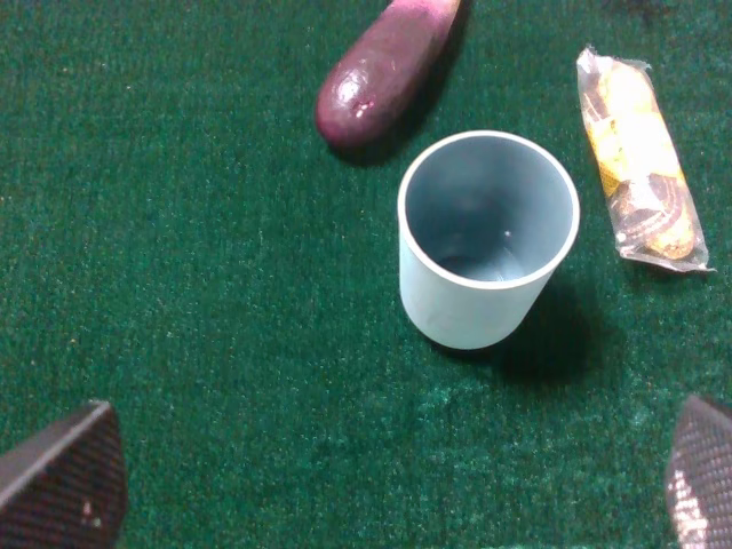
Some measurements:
To put the wrapped snack at the image centre by turning the camera, should the camera turn left or right?
Right
If this photo were mirrored top-to-bottom, would the pale blue cup appear on the left or right of the wrapped snack?
Left
Does a leftward nudge carry the pale blue cup toward the centre or away from the centre of the image?
Toward the centre
